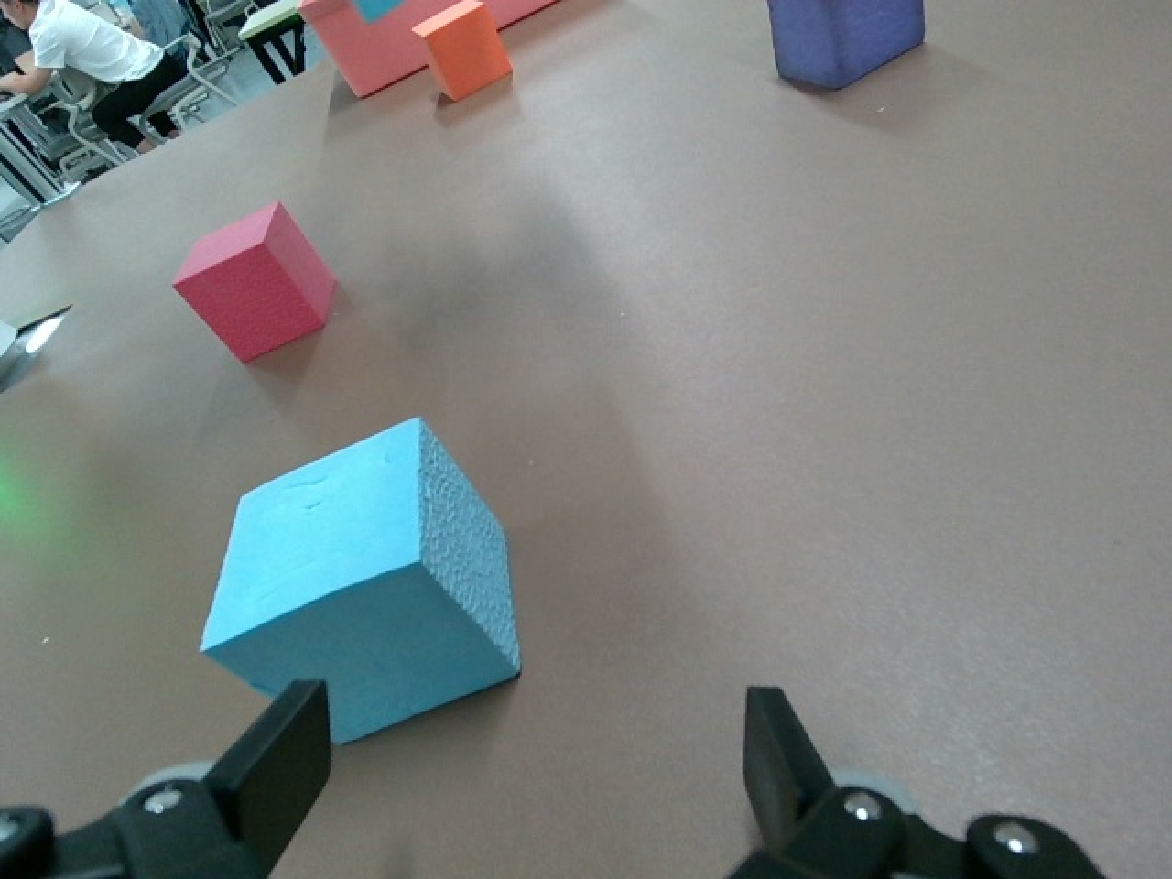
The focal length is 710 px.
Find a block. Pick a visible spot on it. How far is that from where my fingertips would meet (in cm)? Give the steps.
Where the fingertips would meet: pixel (543, 700), depth ~ 16.4 cm
Block: pixel (359, 579), depth ~ 17.0 cm
Forward = object depth - fingertip depth = 17.0 - 16.4 = 0.6 cm
Right of the fingertips ~ -4.5 cm
Down from the fingertips ~ -2.7 cm
Straight-line distance = sqrt(forward**2 + right**2 + down**2) = sqrt(0.6**2 + (-4.5)**2 + (-2.7)**2) = 5.3 cm
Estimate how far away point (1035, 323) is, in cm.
22.9
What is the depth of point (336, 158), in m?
0.66
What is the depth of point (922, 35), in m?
0.39
